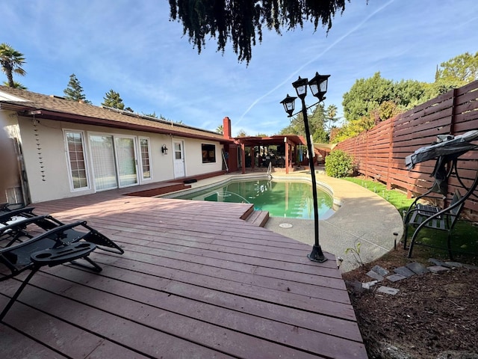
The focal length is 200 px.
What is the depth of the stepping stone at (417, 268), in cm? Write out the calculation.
Edges: (405, 265), (428, 271)
Actual size ≈ 27.4 cm
Size in the image = √((428 − 405)² + (271 − 265)²) = 24 px
Distance from the camera = focal length × actual size / size in the image = 200 × 27.4 / 24 = 228.3 cm
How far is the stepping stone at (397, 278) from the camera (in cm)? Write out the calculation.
Edges: (387, 279), (404, 275)
Actual size ≈ 18.7 cm
Size in the image = √((404 − 387)² + (279 − 275)²) = 17 px
Distance from the camera = focal length × actual size / size in the image = 200 × 18.7 / 17 = 220.0 cm
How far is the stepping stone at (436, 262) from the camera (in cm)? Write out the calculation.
Edges: (428, 261), (446, 265)
Actual size ≈ 22.3 cm
Size in the image = √((446 − 428)² + (265 − 261)²) = 18 px
Distance from the camera = focal length × actual size / size in the image = 200 × 22.3 / 18 = 247.8 cm
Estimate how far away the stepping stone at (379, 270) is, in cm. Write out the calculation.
Edges: (373, 266), (387, 274)
Actual size ≈ 20.2 cm
Size in the image = √((387 − 373)² + (274 − 266)²) = 16 px
Distance from the camera = focal length × actual size / size in the image = 200 × 20.2 / 16 = 252.5 cm
